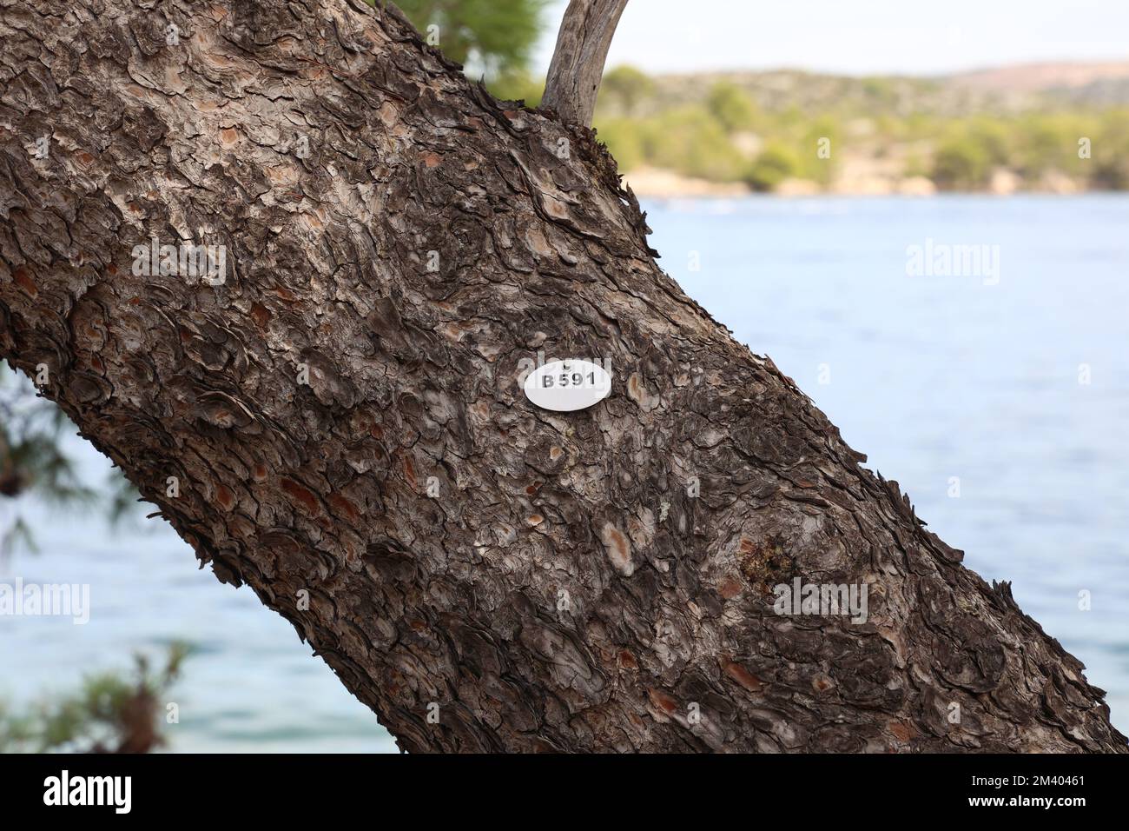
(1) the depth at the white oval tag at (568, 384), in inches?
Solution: Approximately 41.8 inches.
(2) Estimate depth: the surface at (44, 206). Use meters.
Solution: 1.061 meters, roughly.
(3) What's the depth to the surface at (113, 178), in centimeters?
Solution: The camera is 106.1 centimeters from the surface at (113, 178).
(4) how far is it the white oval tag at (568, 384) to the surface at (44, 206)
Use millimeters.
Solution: Straight line: 347 millimeters.
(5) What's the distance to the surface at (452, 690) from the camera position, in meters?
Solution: About 1.064 meters from the camera.
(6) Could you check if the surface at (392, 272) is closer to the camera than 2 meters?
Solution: yes
